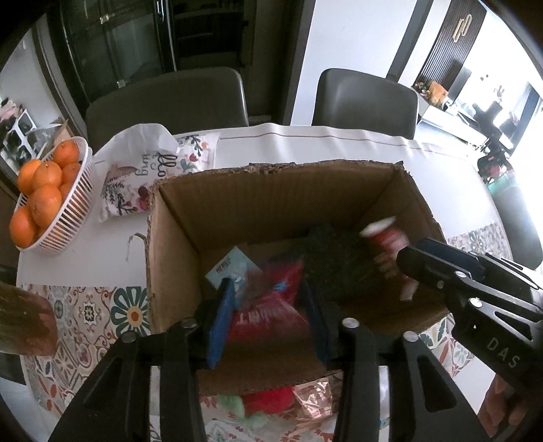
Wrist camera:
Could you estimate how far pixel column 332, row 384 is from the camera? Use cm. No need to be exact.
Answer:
21 centimeters
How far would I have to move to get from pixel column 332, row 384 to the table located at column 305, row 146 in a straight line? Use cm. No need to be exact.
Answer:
40 centimeters
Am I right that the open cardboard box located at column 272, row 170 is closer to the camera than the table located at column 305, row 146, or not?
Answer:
yes
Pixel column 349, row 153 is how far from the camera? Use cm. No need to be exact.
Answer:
38 centimeters
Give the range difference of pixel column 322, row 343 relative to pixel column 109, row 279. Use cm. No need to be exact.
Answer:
-17 centimeters
